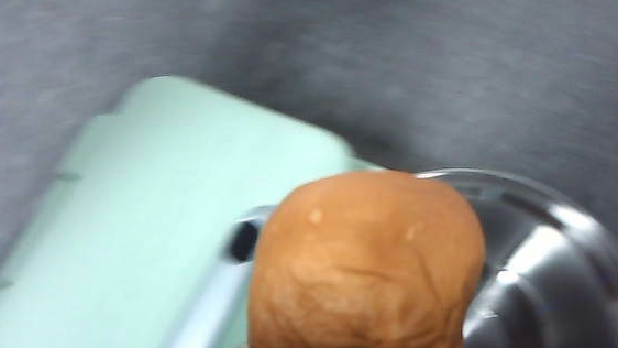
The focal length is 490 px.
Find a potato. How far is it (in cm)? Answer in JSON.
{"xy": [365, 328], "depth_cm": 7.3}
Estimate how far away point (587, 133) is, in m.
0.374
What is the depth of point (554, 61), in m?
0.394
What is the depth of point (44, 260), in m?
0.298
